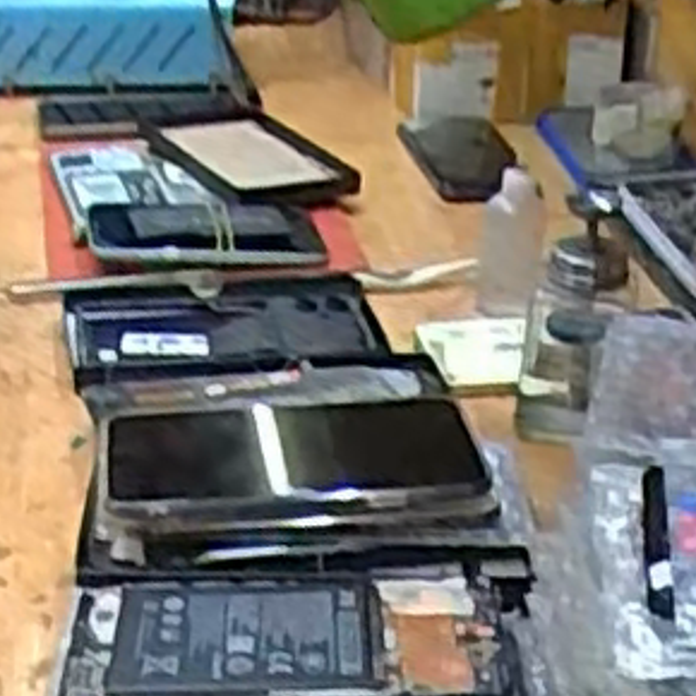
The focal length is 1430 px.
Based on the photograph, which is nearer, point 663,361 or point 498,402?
point 663,361

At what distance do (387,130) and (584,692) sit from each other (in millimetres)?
687

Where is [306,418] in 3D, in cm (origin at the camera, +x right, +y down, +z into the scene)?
(-1.8, 3.1, 62.3)

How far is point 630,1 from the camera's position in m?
1.107

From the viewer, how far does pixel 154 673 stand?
0.501 m

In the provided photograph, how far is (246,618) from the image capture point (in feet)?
1.738

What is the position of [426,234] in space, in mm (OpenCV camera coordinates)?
(50, -73, 938)

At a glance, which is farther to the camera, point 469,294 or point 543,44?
point 543,44

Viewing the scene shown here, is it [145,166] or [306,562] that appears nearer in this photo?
[306,562]

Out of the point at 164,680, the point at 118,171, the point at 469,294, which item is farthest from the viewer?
the point at 118,171

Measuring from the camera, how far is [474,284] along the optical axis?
87.7 cm

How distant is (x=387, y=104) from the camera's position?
116.7 centimetres

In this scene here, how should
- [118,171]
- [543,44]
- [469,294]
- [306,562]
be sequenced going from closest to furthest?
[306,562] → [469,294] → [118,171] → [543,44]

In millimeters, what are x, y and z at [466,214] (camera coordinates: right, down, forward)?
(79, -88, 971)

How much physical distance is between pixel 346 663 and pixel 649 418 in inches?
5.41

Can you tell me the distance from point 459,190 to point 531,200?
0.121m

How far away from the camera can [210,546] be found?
0.567m

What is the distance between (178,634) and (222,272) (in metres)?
0.349

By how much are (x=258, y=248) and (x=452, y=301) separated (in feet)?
0.402

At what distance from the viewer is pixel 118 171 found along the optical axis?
0.964m

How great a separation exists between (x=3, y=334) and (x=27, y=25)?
15.88 inches

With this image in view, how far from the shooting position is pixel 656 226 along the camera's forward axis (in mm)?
907

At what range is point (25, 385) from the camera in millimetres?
740
